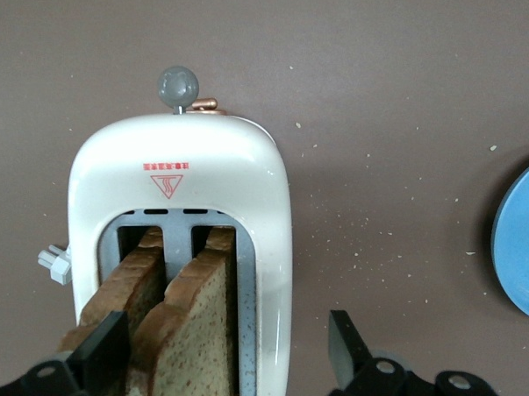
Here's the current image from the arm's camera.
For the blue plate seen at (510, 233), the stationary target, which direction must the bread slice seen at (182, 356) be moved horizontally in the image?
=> Right
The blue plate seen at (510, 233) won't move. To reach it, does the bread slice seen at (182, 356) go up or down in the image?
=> Up
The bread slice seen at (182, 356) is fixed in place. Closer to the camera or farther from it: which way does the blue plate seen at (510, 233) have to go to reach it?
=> Closer
